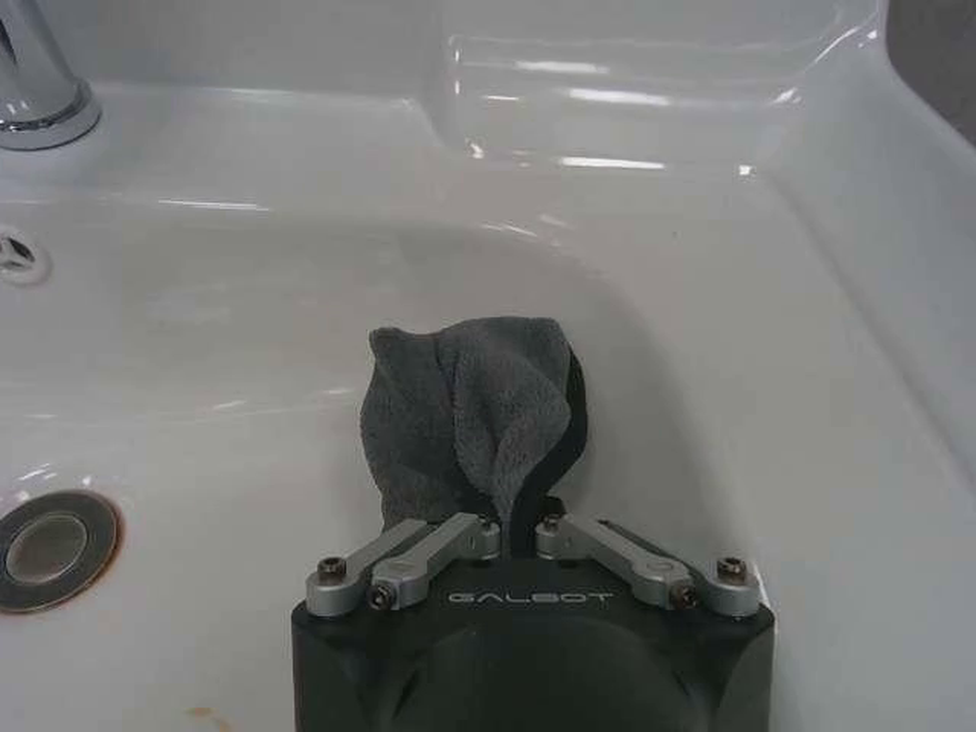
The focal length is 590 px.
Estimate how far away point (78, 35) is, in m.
0.275
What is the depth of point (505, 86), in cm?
29.3
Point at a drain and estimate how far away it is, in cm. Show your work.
Pixel: (58, 540)
Edge pixels: (60, 493), (60, 601)
Size in the image = 601 − 493 = 108 px
True size ≈ 5.3 cm
Distance from the camera = focal length × true size / size in the image = 590 × 5.3 / 108 = 29.0 cm
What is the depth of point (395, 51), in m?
0.286
